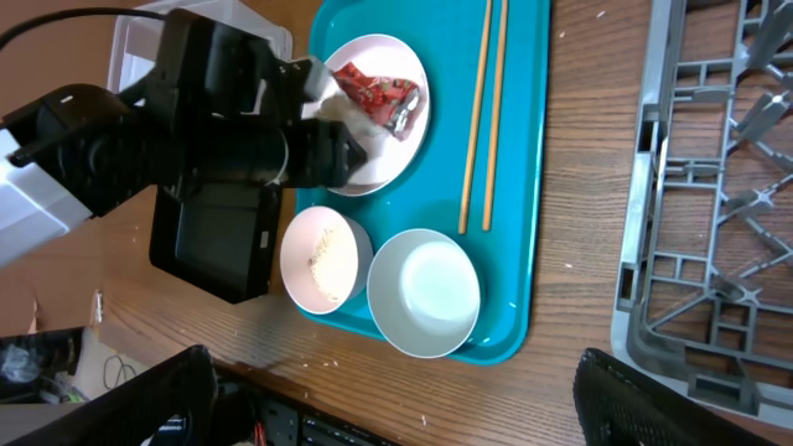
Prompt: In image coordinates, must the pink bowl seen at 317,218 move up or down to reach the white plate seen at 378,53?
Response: up

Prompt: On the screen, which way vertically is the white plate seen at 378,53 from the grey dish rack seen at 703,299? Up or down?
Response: up

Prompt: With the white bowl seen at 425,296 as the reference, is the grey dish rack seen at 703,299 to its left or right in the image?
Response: right

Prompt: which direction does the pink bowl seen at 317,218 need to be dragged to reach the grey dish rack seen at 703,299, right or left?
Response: right

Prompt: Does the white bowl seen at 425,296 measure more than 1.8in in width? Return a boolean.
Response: true

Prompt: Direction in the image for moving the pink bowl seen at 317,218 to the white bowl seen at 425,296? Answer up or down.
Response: down

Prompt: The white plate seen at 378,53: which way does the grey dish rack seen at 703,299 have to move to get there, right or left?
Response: left

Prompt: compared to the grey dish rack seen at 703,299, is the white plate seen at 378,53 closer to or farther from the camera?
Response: farther

